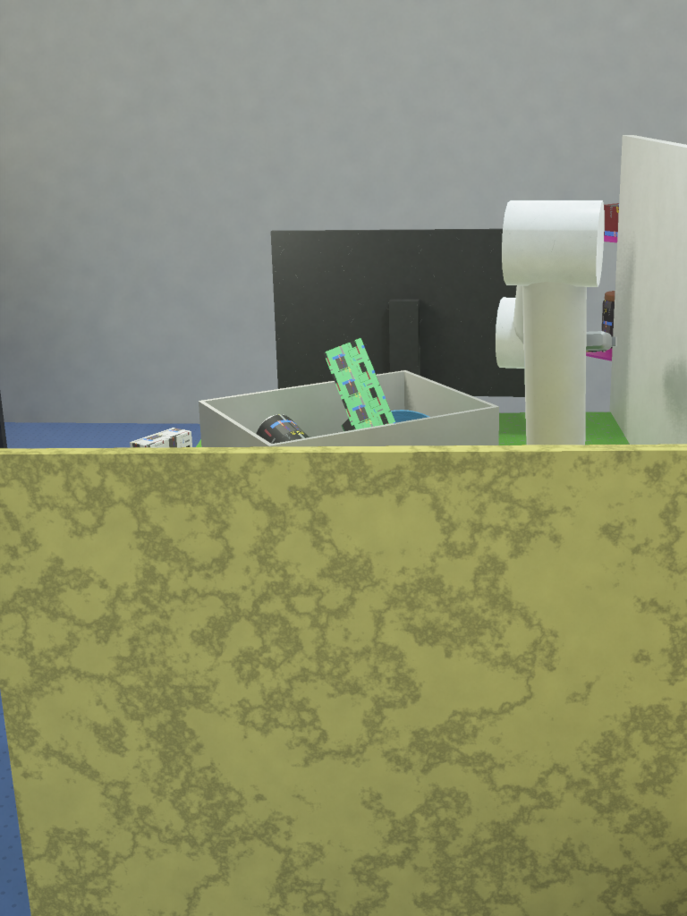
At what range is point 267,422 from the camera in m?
1.855

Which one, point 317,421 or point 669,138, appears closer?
point 317,421

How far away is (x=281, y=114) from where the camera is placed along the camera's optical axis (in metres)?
4.526

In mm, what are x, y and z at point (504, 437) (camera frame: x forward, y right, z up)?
(2207, 317, 40)

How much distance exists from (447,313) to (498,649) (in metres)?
1.071

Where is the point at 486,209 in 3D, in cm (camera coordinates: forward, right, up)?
(454.2, 57.9, 100.8)

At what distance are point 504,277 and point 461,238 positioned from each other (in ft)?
2.499

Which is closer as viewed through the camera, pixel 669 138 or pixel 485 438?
pixel 485 438

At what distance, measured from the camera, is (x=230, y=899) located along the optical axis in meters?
1.280

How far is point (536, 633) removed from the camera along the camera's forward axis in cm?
115.2

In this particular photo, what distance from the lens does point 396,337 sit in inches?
83.67

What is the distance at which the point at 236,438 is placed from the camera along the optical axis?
5.702 feet

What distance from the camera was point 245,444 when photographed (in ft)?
5.597

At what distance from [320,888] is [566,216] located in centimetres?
81.9

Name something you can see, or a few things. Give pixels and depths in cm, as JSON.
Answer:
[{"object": "box", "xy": [359, 385], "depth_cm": 175.1}]

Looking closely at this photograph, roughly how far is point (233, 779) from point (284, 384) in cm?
111.0

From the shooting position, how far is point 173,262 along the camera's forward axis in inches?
187.67
